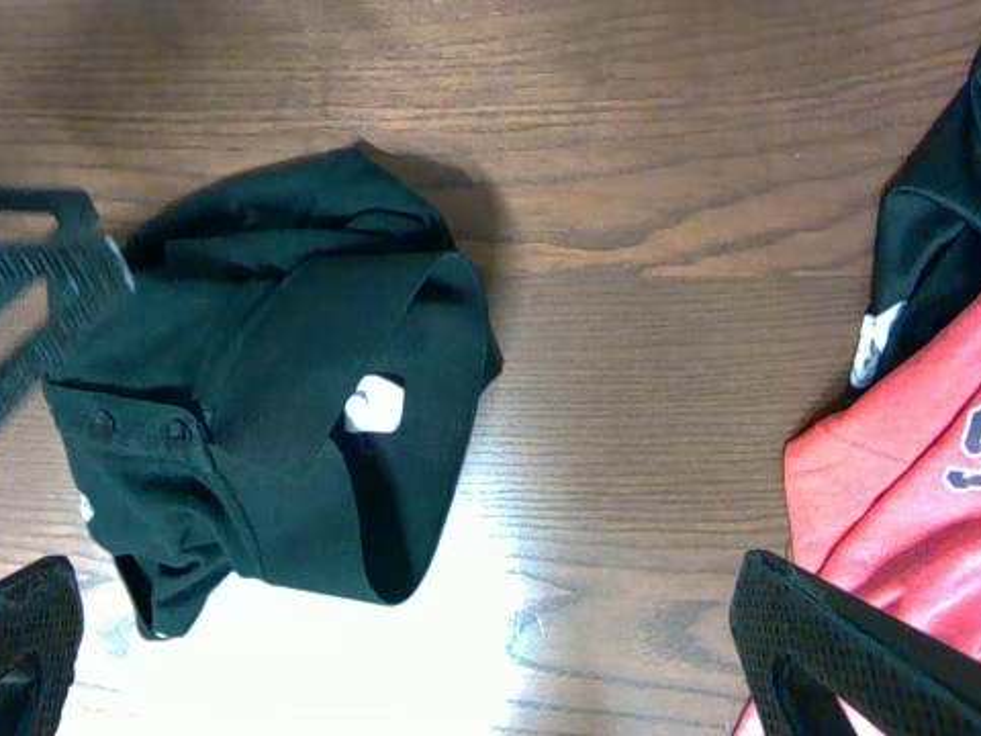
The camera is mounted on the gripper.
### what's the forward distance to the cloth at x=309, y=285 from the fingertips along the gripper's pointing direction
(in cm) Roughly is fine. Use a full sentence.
Ignoring sideways offset, the cloth at x=309, y=285 is ahead of the fingertips along the gripper's axis by 22 cm.

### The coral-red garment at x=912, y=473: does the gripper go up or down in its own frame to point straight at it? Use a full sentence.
For pointing at the coral-red garment at x=912, y=473, the required vertical shift in the gripper's frame is down.

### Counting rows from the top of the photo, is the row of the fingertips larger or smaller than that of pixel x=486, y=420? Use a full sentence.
The row number is larger for the fingertips.

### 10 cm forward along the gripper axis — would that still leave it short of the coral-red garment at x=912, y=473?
yes

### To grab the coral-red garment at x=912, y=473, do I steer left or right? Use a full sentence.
In the photo, the coral-red garment at x=912, y=473 is found to the right of the gripper.

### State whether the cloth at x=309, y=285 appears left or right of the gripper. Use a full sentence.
With the gripper as reference, the cloth at x=309, y=285 sits to the left.

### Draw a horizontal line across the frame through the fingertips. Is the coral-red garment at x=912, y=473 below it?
No.

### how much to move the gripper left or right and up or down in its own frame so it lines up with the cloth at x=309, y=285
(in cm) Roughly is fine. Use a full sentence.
In the gripper's own frame, pointing the fingers straight at the cloth at x=309, y=285 calls for a shift of 4 cm to the left and 2 cm down.

